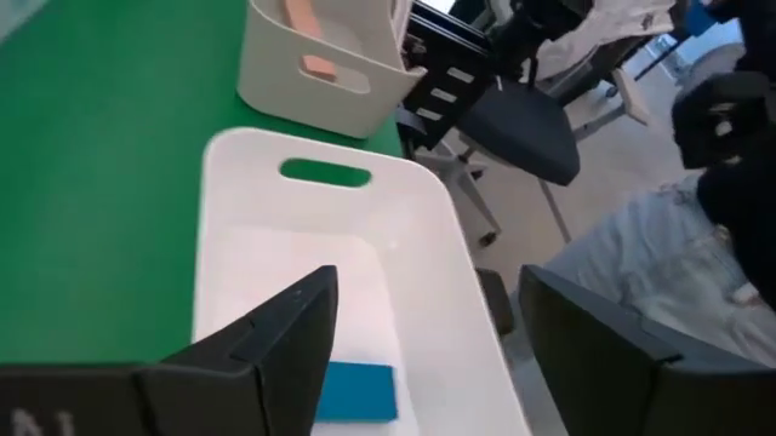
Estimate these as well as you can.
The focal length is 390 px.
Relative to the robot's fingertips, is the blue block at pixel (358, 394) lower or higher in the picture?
lower
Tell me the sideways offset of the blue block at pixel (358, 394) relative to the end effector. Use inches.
1.1 inches to the left
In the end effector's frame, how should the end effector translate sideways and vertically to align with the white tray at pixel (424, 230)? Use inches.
0.4 inches to the right; 1.4 inches down
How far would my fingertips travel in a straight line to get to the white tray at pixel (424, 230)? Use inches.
roughly 5.5 inches
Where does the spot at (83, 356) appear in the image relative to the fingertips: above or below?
below
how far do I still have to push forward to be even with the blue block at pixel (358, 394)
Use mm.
roughly 60 millimetres
